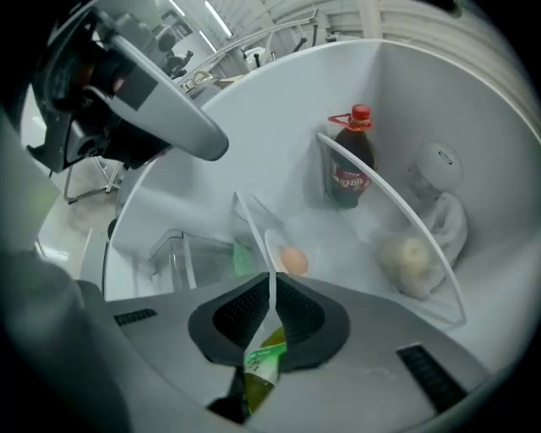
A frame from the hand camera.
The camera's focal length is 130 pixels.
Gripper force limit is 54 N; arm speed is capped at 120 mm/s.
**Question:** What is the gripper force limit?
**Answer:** 54 N

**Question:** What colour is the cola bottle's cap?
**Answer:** Red

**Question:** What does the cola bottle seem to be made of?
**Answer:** Plastic

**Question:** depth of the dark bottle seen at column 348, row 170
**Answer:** 22.2 cm

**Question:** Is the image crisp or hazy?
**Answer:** Somewhat hazy and soft

